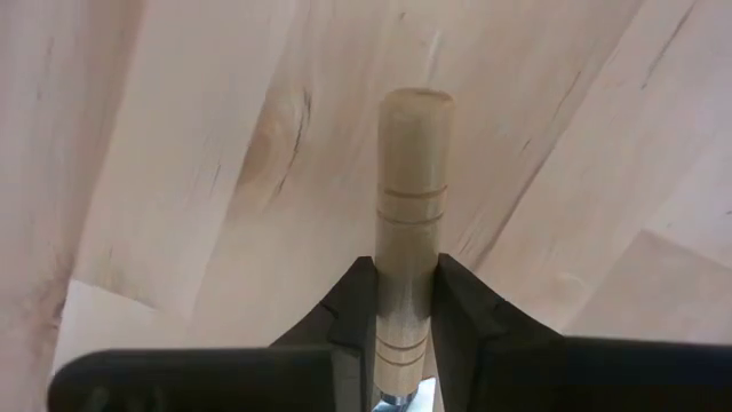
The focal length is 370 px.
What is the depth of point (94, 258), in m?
0.13
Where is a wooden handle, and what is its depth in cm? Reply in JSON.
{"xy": [415, 115], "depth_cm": 7.3}
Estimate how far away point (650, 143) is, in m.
0.12
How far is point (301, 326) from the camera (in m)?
0.06
